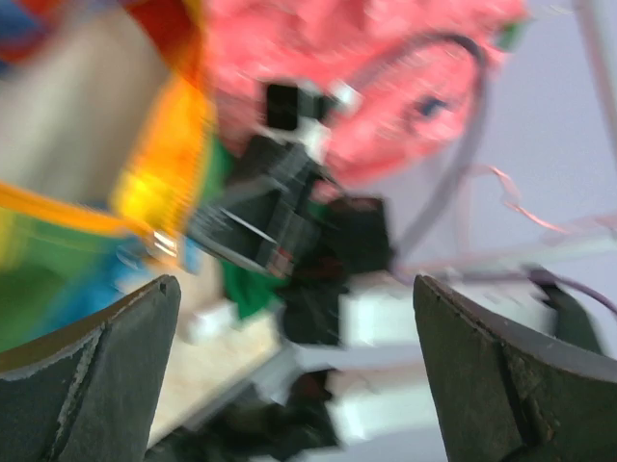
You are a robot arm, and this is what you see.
1. how far away is pixel [192, 414] from the camera in this shot
45.2 cm
2. Tell me how far into the scene pixel [353, 427] sits, measured from the camera.
42.6 cm
3. How far into the scene is pixel [248, 109], counting from the camera?
61.4 cm
